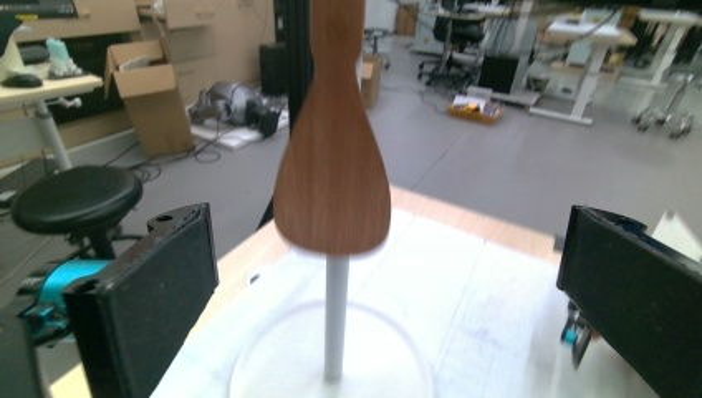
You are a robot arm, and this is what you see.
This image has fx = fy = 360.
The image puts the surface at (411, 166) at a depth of 7.2 feet.
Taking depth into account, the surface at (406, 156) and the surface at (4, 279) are 6.5 feet apart.
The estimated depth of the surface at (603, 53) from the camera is 9.4 feet.
